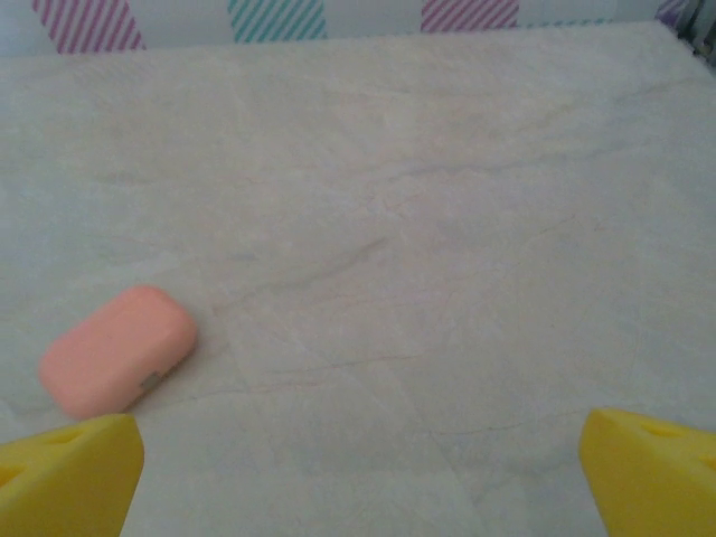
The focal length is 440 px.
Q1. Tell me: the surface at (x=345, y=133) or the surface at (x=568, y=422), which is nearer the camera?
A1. It's the surface at (x=568, y=422).

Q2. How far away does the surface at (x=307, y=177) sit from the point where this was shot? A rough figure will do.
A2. It's roughly 27 centimeters from the lens.

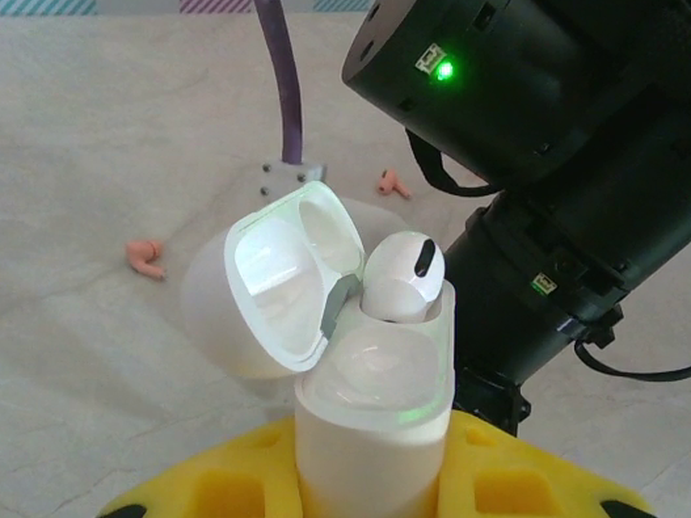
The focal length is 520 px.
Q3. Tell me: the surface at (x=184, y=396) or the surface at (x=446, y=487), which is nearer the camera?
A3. It's the surface at (x=446, y=487).

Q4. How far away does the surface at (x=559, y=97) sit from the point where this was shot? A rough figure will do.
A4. It's roughly 13 centimeters from the lens.

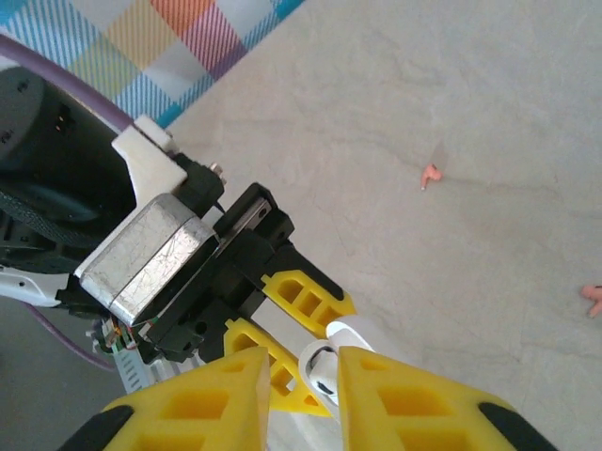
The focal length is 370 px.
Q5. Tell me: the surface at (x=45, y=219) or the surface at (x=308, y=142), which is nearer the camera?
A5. It's the surface at (x=45, y=219).

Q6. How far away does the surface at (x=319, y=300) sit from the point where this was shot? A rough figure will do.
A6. It's roughly 17 centimeters from the lens.

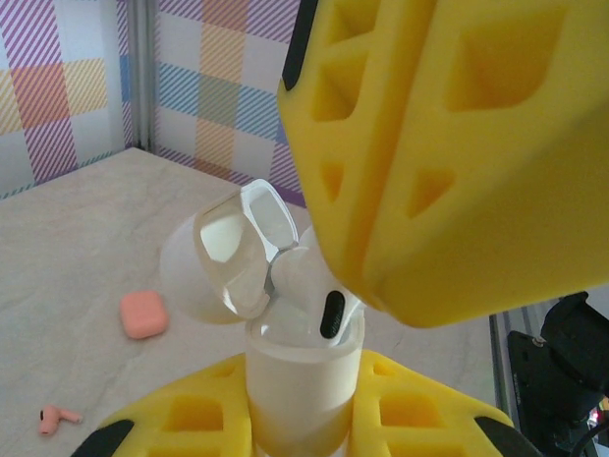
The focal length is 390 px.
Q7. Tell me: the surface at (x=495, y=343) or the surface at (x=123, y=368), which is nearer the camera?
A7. It's the surface at (x=123, y=368).

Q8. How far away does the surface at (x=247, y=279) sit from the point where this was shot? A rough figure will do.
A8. It's roughly 7 centimeters from the lens.

